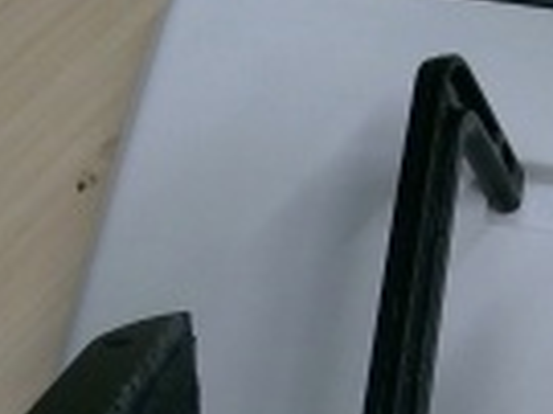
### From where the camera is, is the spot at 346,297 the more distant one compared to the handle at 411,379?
yep

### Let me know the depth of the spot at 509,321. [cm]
18.2 cm

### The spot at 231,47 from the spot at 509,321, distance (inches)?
3.6 in

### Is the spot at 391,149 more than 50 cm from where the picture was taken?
nope

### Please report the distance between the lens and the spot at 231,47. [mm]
218 mm

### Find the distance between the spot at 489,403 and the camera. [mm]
174 mm

